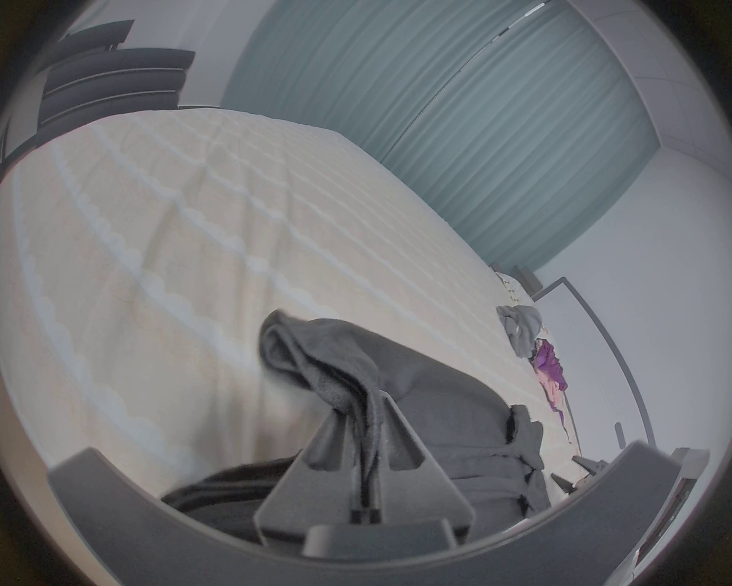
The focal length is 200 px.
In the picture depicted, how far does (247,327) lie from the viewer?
131mm

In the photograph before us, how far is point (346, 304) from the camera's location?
0.684 feet

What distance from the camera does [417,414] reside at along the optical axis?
0.168 metres

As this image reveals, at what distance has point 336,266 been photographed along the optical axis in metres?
0.234

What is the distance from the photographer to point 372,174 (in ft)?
2.304

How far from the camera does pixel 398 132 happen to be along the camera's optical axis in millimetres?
1166

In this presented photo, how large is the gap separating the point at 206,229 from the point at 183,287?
0.216ft

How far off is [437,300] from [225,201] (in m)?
0.356

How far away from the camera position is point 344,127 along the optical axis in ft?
3.926

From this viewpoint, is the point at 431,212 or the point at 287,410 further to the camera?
the point at 431,212

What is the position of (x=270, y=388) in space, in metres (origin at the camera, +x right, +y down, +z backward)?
(-0.063, 0.064, -0.117)

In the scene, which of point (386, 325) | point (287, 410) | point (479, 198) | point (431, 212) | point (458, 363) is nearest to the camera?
point (287, 410)

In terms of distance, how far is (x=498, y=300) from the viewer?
30.87 inches

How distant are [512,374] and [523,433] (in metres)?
0.211

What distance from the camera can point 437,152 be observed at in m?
1.197

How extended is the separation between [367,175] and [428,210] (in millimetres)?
518

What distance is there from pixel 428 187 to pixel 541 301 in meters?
1.321

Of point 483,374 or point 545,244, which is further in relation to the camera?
point 545,244

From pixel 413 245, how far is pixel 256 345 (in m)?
0.410

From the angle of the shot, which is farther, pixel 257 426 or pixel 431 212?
pixel 431 212

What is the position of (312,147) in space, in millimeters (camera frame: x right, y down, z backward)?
(-152, -421, -483)

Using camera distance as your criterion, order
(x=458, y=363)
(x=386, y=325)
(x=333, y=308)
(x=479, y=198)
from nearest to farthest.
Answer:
(x=333, y=308), (x=386, y=325), (x=458, y=363), (x=479, y=198)

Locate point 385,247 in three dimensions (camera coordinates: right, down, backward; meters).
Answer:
(0.036, -0.083, -0.348)
